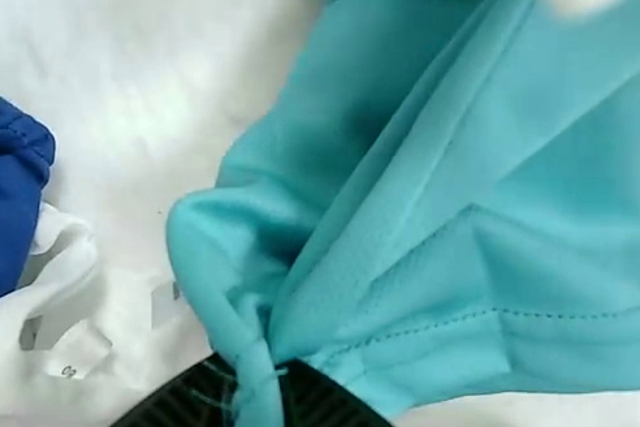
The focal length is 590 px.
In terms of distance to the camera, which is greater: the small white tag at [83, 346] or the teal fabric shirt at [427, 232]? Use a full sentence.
Between the small white tag at [83, 346] and the teal fabric shirt at [427, 232], the object deeper in the scene is the small white tag.
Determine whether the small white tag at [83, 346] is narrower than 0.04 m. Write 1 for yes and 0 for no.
1
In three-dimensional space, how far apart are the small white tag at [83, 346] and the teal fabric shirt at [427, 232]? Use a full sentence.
In the real scene, the small white tag at [83, 346] and the teal fabric shirt at [427, 232] are separated by 0.103 m, point to point.
